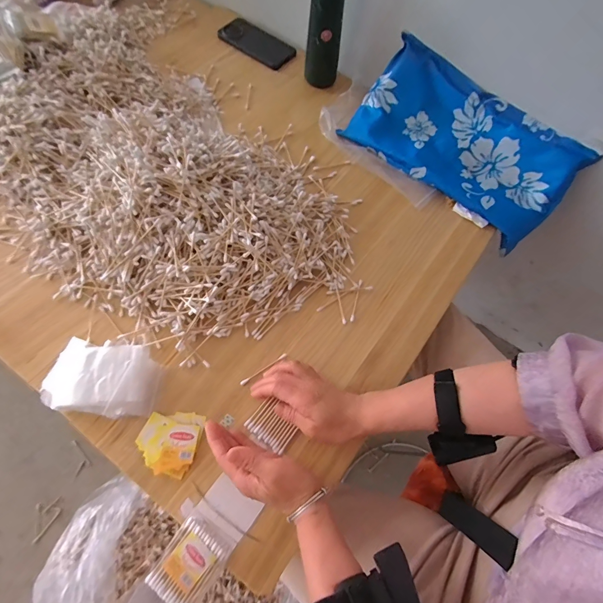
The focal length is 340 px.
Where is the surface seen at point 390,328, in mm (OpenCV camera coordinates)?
(126, 38, 469)

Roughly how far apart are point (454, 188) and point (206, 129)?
425 mm

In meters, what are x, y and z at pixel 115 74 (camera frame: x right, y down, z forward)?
(-0.309, -0.378, 0.581)

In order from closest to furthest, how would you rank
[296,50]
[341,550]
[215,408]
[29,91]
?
1. [341,550]
2. [215,408]
3. [29,91]
4. [296,50]

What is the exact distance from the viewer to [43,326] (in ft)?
1.477

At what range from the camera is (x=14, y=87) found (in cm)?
51.7

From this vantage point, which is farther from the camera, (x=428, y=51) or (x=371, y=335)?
(x=428, y=51)

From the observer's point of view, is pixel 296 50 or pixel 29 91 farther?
pixel 296 50

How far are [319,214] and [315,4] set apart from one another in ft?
1.115

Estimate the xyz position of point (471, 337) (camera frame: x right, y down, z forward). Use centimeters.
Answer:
(25.5, 5.4, 49.2)

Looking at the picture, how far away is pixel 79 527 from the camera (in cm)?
66.4

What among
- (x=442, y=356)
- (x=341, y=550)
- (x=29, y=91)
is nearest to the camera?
(x=341, y=550)

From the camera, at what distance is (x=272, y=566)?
1.195 feet

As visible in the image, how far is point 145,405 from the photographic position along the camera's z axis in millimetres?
410

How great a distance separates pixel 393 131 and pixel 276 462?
0.529 metres

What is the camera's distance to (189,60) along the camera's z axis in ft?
2.134

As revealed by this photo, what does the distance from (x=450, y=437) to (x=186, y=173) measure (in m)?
0.456

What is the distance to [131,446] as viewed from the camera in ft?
1.323

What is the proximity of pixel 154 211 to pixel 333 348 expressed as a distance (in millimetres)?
311

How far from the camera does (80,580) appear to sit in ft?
1.863

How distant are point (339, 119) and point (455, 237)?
297mm

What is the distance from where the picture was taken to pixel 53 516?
75.1 cm

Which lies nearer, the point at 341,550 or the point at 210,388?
the point at 341,550
